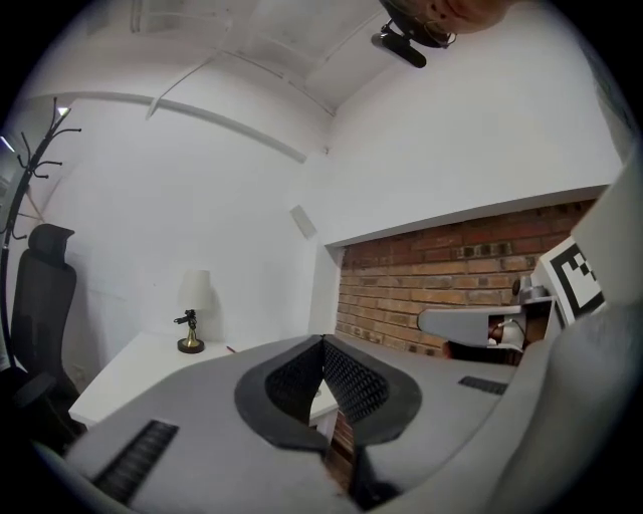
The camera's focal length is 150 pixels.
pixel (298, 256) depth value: 107.6 centimetres
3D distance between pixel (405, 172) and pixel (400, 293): 59.0 centimetres
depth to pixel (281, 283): 97.3 centimetres
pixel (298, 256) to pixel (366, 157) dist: 81.9 centimetres
